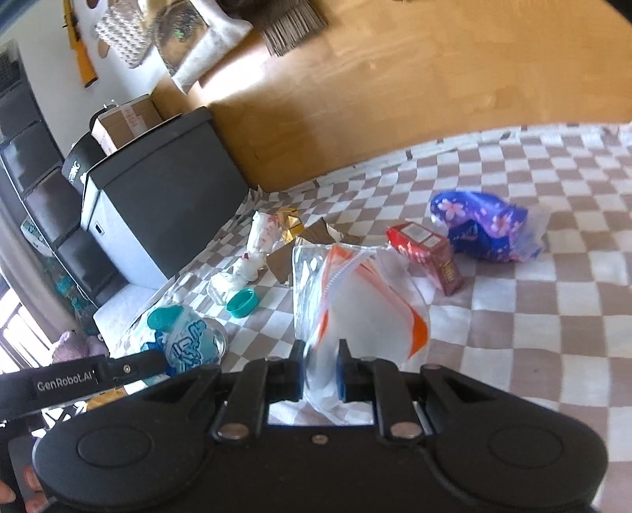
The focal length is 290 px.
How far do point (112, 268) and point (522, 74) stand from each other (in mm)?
1548

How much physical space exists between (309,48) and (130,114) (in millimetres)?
655

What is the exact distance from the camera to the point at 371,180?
0.555 meters

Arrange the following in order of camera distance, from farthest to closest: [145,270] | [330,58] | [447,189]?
[145,270], [330,58], [447,189]

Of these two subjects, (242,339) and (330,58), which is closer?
(242,339)

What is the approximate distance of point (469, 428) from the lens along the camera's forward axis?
0.172 ft

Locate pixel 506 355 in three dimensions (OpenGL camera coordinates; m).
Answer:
(0.135, -0.060, -0.180)

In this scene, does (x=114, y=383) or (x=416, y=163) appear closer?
(x=114, y=383)

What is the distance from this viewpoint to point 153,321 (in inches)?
7.21

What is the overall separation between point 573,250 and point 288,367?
28.1 cm

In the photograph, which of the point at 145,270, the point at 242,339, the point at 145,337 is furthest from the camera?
the point at 145,270

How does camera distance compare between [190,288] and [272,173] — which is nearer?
[190,288]

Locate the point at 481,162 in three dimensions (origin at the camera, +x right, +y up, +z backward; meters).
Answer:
(0.258, 0.181, -0.405)

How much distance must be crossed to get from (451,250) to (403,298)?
137 millimetres

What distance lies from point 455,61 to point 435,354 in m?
0.457

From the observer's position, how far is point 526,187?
0.313 meters

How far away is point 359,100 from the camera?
49.8cm

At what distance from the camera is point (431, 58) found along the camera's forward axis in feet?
1.225

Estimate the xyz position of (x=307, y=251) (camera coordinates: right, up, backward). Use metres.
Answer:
(-0.008, 0.011, -0.149)

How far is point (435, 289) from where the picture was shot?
0.270 m

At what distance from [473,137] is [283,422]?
518 millimetres

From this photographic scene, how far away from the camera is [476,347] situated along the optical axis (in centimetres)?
20.1

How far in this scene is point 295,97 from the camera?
0.554 m
